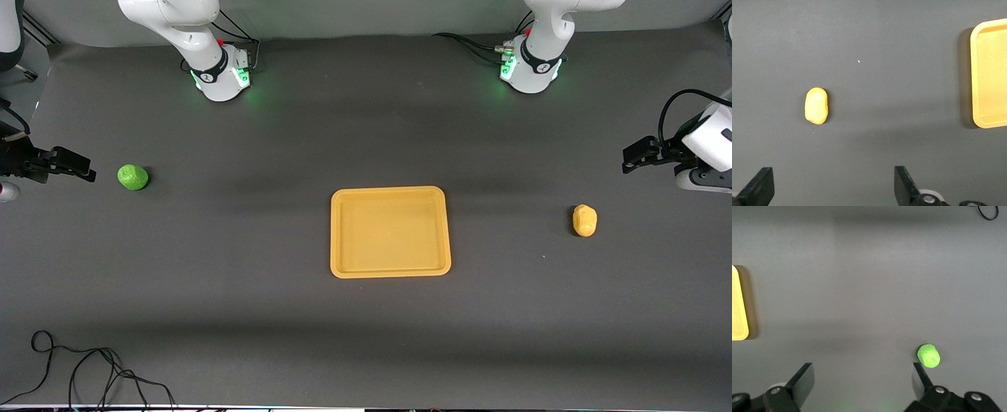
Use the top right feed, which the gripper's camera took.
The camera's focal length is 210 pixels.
**Question:** Along the approach vector, what's the offset from the TCP to the potato at x=816, y=105?
**Answer:** 336 millimeters

**Question:** Does the hand's line of travel pass the potato at x=816, y=105 at a distance of 30 millimeters or less?
**Answer:** no

